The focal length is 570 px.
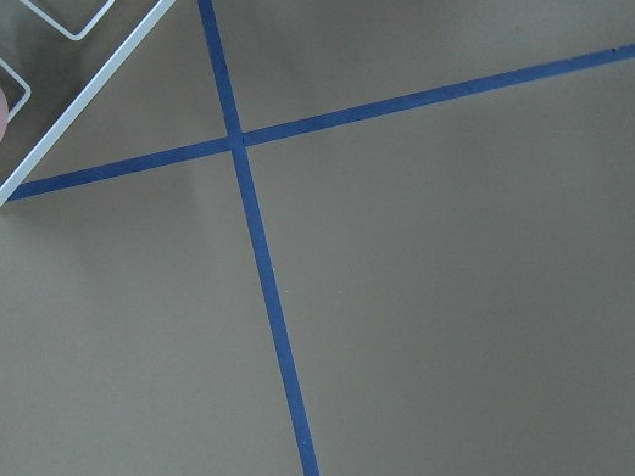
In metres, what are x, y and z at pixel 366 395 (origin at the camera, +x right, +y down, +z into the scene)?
(0.033, 0.106, 0.380)

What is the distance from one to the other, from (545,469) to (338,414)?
143 millimetres

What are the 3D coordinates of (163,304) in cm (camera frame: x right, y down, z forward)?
(-10.5, 4.6, 38.2)

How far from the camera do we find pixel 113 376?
0.38m

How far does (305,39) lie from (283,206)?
119 mm

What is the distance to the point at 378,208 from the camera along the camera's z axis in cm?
39.3

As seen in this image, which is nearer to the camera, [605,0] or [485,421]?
[485,421]

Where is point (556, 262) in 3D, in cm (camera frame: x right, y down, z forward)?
(16.3, 1.7, 39.3)

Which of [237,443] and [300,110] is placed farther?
[300,110]

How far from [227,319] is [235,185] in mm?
92

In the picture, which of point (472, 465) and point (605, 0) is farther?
point (605, 0)

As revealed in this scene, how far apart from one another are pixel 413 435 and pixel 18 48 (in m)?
0.38

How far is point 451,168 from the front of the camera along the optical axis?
0.40m

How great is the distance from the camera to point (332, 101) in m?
0.40

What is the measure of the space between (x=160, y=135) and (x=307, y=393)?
0.20 m

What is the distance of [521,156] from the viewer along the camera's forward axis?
400mm

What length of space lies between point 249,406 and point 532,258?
217 mm

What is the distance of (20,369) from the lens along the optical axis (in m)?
0.37

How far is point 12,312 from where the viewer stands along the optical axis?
14.88 inches

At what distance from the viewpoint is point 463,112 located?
0.40m

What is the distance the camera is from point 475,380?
38.4 cm
